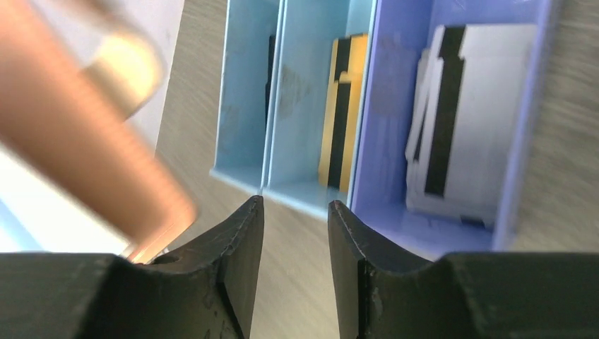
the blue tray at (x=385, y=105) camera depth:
0.182 m
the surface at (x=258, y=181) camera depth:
0.250 m
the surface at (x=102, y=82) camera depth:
0.095 m
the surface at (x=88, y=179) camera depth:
0.100 m
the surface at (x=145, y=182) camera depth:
0.096 m
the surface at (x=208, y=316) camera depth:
0.061 m
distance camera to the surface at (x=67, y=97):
0.095 m
